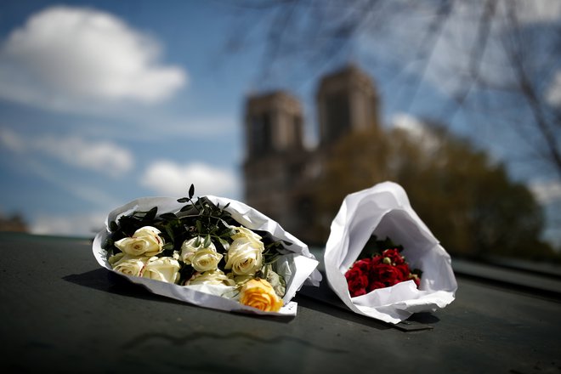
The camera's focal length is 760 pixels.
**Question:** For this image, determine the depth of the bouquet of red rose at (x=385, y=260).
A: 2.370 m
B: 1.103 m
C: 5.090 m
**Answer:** B

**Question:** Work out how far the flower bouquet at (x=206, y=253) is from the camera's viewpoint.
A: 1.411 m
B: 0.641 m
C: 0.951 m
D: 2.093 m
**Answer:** C

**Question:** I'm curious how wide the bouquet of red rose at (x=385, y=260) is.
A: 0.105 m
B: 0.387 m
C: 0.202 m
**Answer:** C

